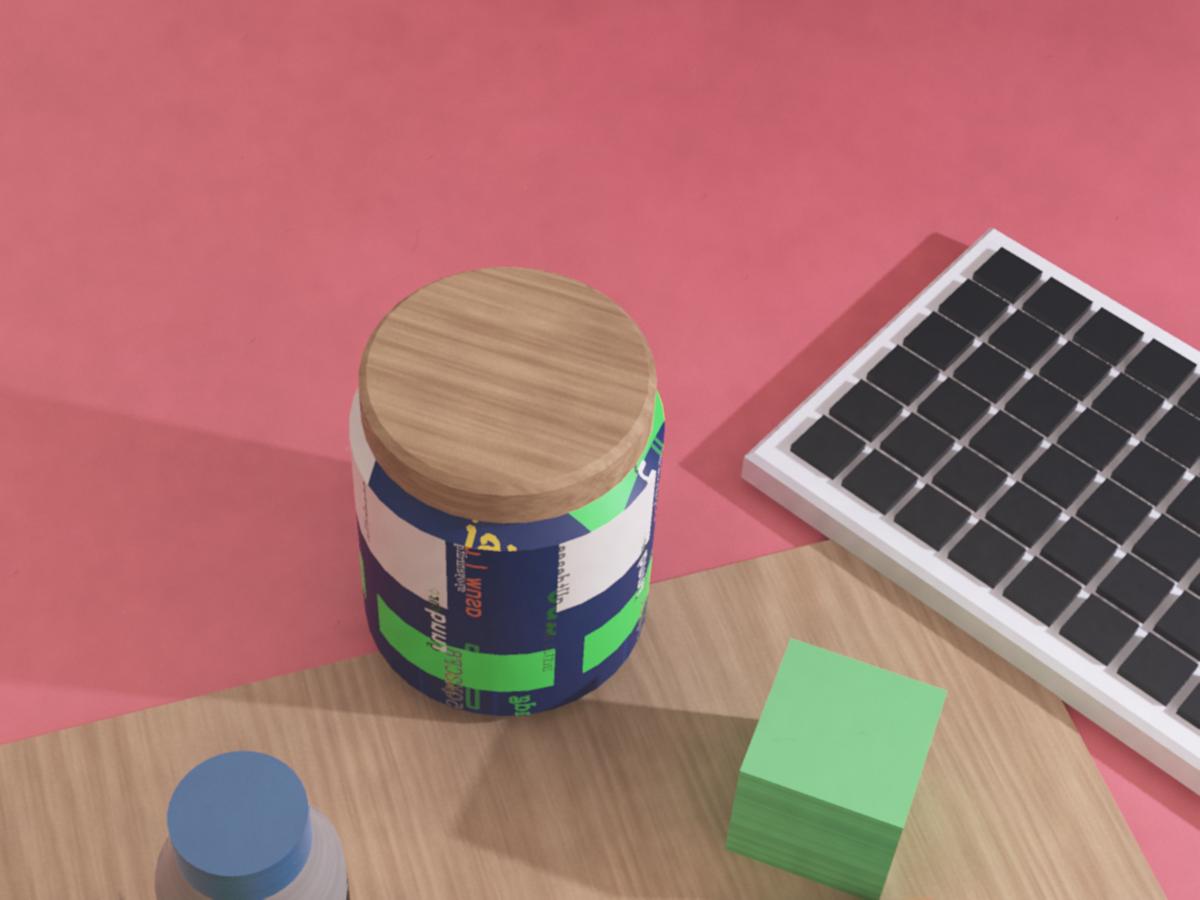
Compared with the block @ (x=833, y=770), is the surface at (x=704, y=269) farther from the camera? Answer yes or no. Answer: yes
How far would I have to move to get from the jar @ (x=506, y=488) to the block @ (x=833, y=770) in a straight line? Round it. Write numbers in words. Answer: eleven centimetres
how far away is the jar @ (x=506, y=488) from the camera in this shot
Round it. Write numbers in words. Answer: forty-eight centimetres
